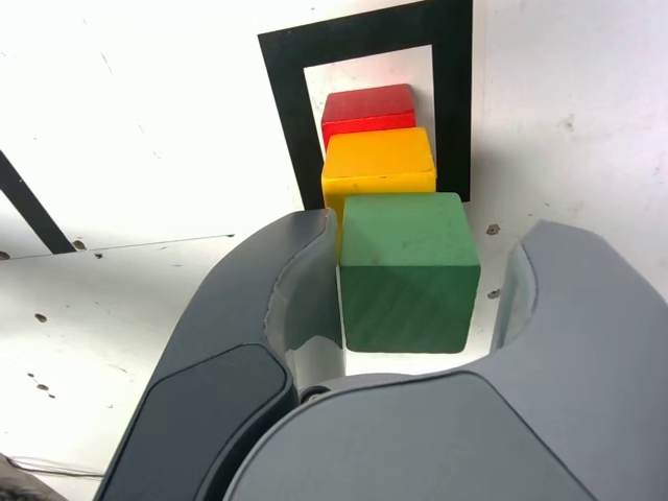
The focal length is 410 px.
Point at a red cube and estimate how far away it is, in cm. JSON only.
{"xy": [381, 109], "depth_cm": 17.7}
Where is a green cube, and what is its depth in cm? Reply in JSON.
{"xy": [409, 256], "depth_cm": 11.3}
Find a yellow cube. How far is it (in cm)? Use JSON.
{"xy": [379, 161], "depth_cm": 15.0}
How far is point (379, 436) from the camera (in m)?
0.054
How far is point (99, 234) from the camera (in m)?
0.275
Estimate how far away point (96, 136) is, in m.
0.229
